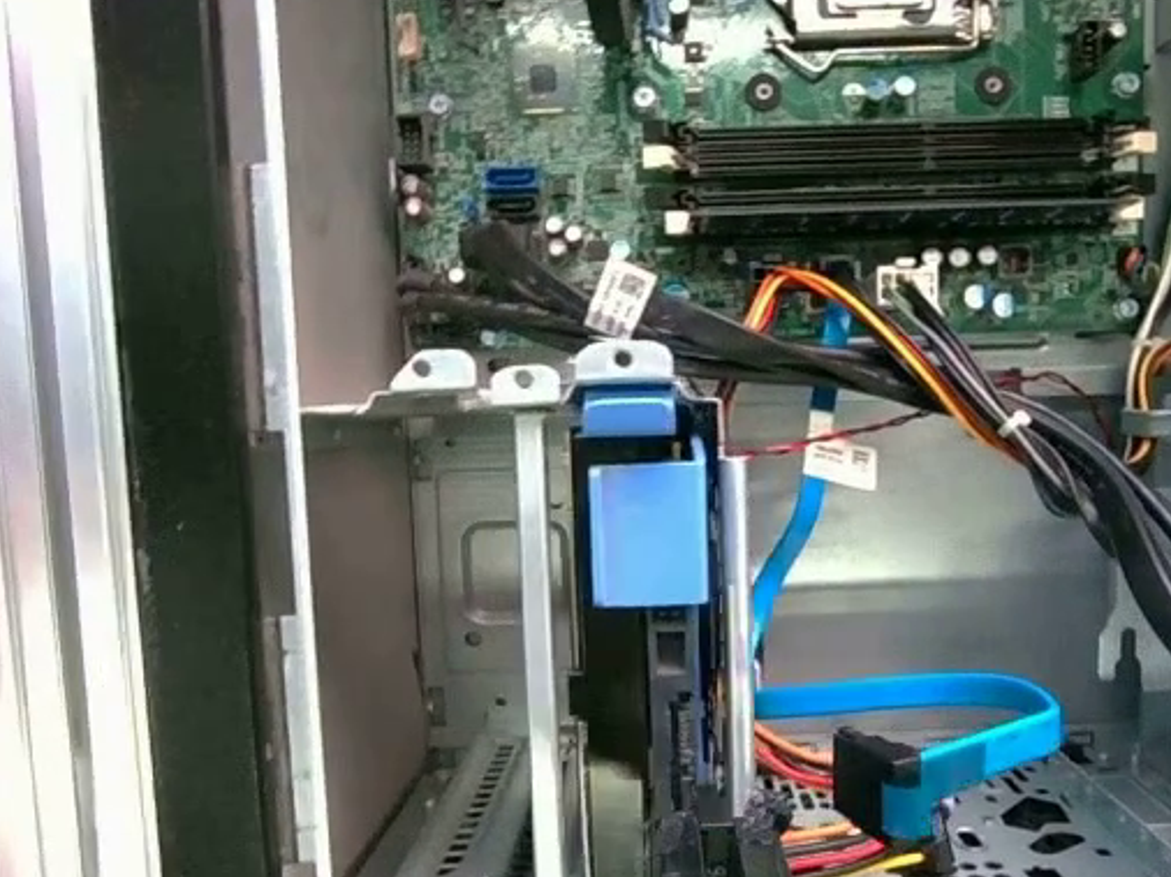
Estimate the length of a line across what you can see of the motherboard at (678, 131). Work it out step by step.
Actual size ≈ 23.5 cm
Edge pixels: (396, 131), (1149, 131)
Size in the image = 1149 - 396 = 753 px
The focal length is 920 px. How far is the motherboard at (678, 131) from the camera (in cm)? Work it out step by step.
Distance = focal length * actual size / size in the image = 920 * 23.5 / 753 = 28.7 cm
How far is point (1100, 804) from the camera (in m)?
0.276
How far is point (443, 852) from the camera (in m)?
0.231
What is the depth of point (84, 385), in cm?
32.3
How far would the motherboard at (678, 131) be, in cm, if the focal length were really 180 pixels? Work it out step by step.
Distance = focal length * actual size / size in the image = 180 * 23.5 / 753 = 5.6 cm
